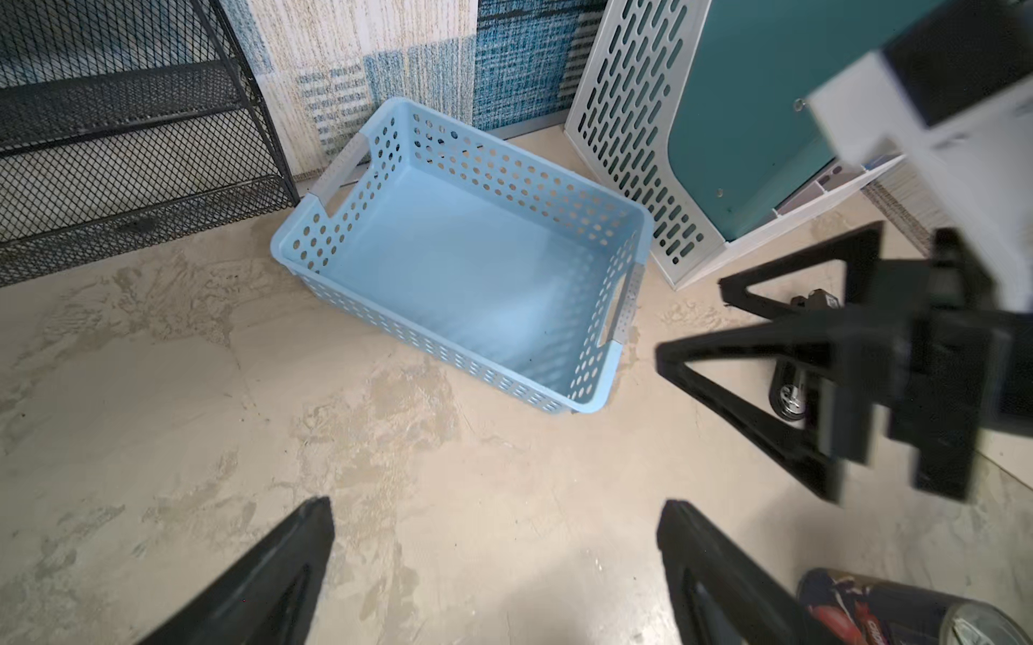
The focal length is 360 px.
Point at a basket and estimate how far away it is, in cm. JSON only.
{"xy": [475, 249], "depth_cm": 41.0}
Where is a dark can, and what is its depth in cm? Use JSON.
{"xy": [873, 612], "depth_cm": 28.1}
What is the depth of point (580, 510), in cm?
32.2
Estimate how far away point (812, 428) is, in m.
0.14
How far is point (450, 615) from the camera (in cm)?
28.3
